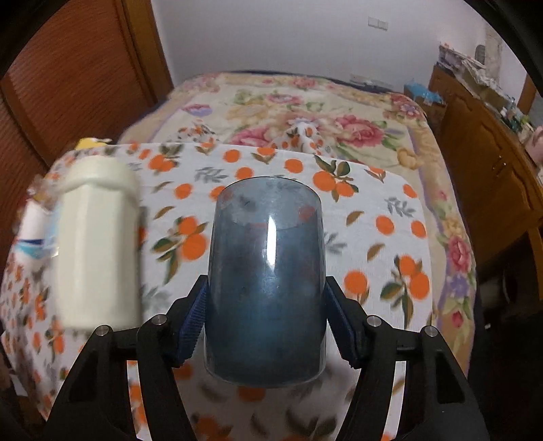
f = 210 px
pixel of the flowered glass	not visible
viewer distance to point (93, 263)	10.0 cm
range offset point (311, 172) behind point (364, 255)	4.8 cm
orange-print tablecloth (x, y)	(373, 243)
